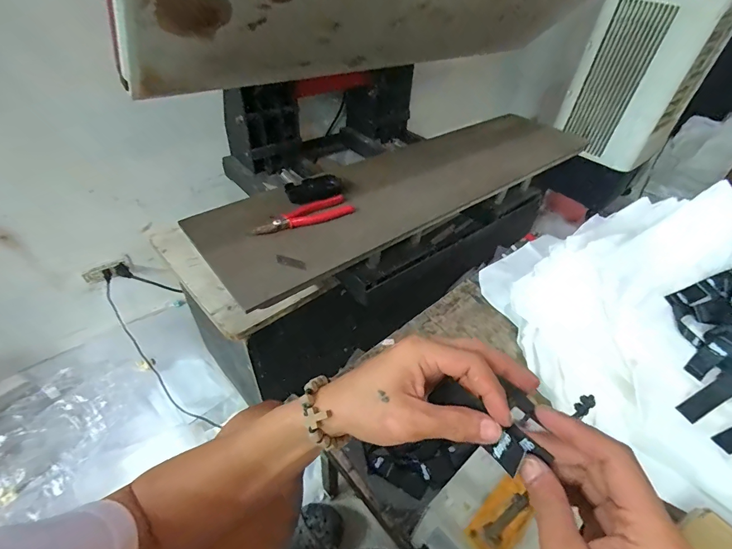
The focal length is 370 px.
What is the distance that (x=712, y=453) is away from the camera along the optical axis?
46.6 cm

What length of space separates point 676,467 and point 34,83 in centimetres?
114.1

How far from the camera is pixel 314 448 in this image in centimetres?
29.5

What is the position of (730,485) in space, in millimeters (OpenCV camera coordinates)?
(448, 259, 450)

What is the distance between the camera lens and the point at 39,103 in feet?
2.29

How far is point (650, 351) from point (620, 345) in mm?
40

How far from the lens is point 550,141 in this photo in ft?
3.17

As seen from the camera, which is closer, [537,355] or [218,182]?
[537,355]

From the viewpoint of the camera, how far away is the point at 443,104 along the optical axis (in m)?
1.57

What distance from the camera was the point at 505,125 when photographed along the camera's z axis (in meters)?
1.02

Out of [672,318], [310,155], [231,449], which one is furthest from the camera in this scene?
[310,155]

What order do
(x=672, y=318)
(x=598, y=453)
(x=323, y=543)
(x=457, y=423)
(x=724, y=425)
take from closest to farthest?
(x=598, y=453), (x=457, y=423), (x=724, y=425), (x=672, y=318), (x=323, y=543)

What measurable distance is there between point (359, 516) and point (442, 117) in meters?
1.52

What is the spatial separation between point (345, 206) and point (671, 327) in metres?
0.55

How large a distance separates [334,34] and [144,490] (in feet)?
2.08

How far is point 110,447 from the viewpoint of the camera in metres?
0.90

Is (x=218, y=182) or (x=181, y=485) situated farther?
(x=218, y=182)

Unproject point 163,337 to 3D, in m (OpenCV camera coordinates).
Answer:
(-0.655, 0.203, 1.183)

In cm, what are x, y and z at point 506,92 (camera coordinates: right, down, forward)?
(65.2, -84.4, 170.3)

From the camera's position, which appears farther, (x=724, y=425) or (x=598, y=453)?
(x=724, y=425)

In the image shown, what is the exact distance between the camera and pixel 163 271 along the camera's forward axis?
106.0 centimetres

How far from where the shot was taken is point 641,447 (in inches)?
20.15

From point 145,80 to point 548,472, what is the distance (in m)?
0.64
